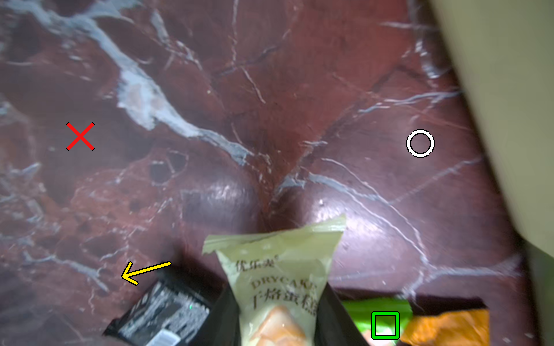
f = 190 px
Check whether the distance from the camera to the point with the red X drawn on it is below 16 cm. Yes.
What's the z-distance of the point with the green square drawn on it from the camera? 11.9 cm.
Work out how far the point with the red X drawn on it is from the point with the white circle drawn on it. 16.9 cm.
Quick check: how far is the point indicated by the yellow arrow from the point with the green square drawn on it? 17.0 cm.
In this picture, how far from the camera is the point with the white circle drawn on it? 9.5 cm.
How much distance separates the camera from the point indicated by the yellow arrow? 12.8 cm.
